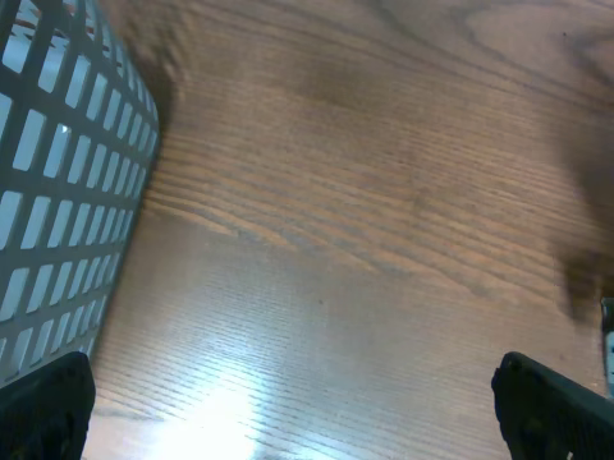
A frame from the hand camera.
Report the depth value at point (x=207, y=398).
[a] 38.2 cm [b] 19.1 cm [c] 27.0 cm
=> a
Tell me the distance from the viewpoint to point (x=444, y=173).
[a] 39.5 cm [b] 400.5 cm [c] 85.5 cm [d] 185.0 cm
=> a
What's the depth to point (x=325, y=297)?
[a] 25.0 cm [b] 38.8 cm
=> b
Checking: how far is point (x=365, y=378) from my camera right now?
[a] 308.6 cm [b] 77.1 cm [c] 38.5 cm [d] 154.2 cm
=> c
